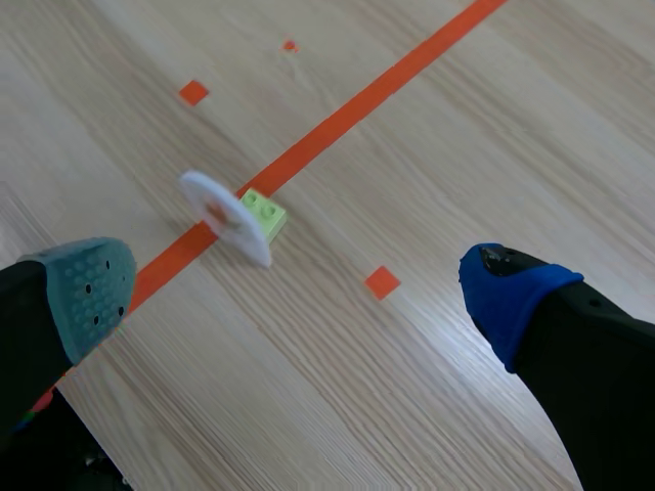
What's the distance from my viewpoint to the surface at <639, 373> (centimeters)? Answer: around 6.1 cm
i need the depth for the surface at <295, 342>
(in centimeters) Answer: around 27.7 cm
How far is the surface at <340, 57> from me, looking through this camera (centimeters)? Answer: around 34.4 cm
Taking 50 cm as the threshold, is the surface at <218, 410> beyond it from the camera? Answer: no
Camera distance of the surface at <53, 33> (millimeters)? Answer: around 340 mm
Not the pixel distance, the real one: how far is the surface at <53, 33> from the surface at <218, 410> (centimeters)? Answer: around 34.4 cm
